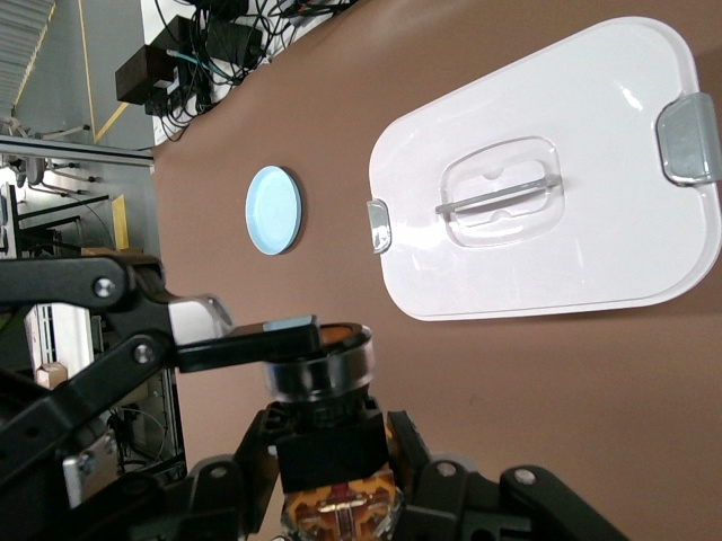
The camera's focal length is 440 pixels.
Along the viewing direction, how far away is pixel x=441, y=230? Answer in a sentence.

Its depth is about 46.8 cm.

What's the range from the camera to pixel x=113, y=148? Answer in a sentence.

It's 125.1 cm away.

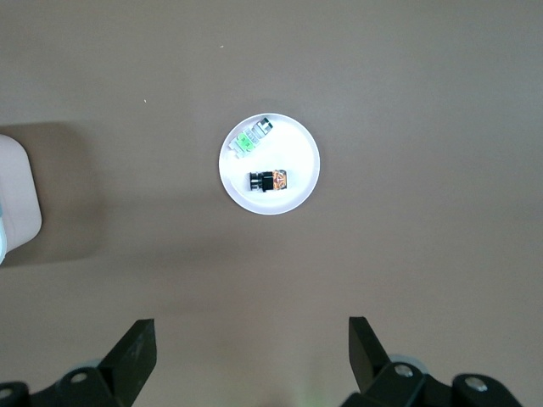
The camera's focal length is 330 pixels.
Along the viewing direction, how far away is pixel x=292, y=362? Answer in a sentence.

Its depth is about 68.9 cm.

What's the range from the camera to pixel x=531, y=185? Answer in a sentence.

It's 65.5 cm away.

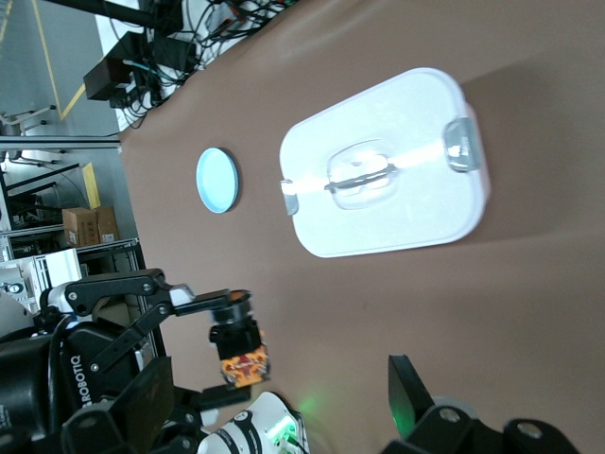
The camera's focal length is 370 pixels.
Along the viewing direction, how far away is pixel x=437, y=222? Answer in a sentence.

Its depth is about 49.3 cm.

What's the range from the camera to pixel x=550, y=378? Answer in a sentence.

It's 56.9 cm away.

